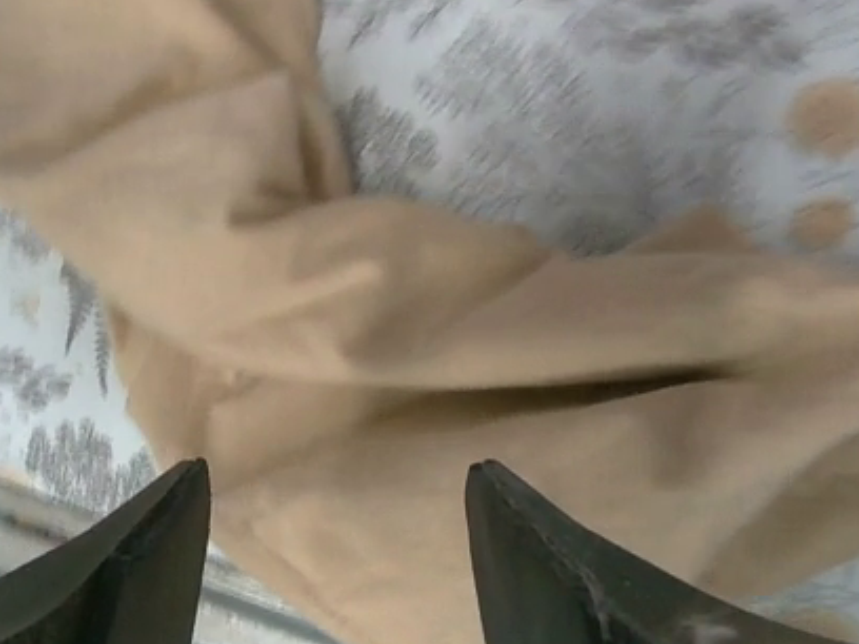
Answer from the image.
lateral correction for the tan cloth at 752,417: right
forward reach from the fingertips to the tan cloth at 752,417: 0.06 metres
